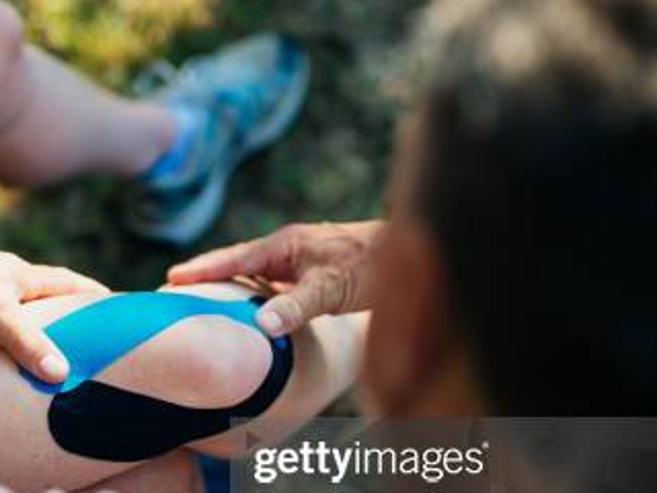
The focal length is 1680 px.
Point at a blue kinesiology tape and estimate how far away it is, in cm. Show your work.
Position in the image: (136, 411)
Opposite edges: (37, 389), (290, 344)
Apparent span = sqrt((290 - 37)^2 + (389 - 344)^2) = 257 px
Physical span: about 16.8 cm
Depth = focal length * physical span / apparent span = 1680 * 16.8 / 257 = 109.8 cm
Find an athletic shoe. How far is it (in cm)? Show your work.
Position in the image: (216, 130)
Opposite edges: (146, 237), (280, 35)
Apparent span = sqrt((280 - 146)^2 + (237 - 35)^2) = 242 px
Physical span: about 23.1 cm
Depth = focal length * physical span / apparent span = 1680 * 23.1 / 242 = 160.4 cm
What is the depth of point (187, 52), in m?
1.705
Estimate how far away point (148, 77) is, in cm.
167.1
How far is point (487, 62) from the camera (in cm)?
73.4
